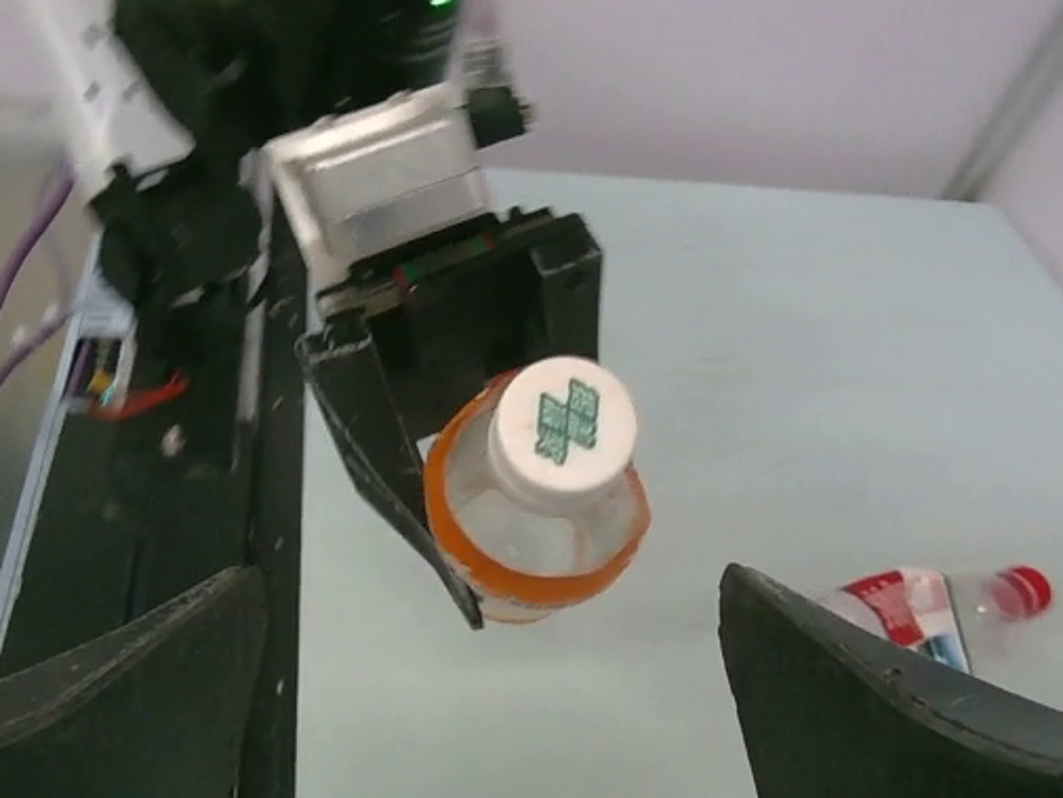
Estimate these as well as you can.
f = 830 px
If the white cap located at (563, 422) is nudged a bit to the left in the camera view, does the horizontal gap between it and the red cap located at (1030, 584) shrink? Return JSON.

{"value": "no"}

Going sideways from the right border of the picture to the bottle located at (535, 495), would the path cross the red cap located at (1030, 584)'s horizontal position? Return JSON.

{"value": "yes"}

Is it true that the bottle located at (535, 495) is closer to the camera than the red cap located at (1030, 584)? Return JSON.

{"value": "yes"}

